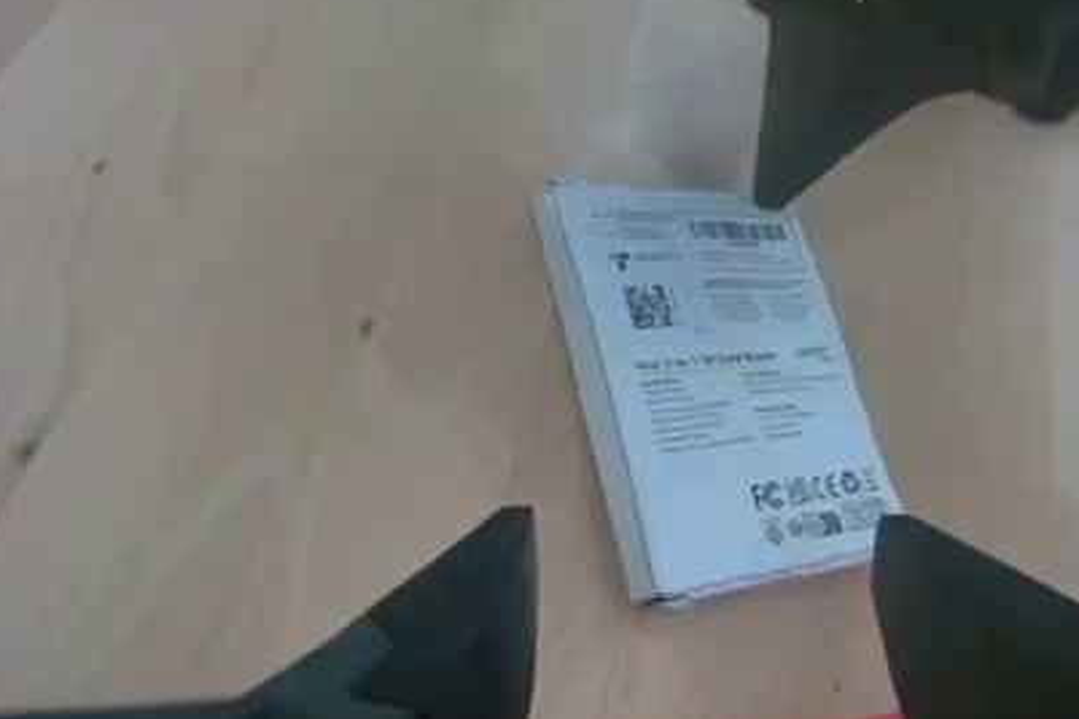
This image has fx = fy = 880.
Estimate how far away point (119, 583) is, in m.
0.171
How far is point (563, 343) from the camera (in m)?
0.236
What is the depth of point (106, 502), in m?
0.175
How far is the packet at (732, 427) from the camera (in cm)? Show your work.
True size ~ 11.3 cm
Edges: (674, 193), (772, 582)
Size in the image = sqrt((772 - 674)**2 + (582 - 193)**2) = 401 px
Depth = focal length * true size / size in the image = 880 * 11.3 / 401 = 24.8 cm
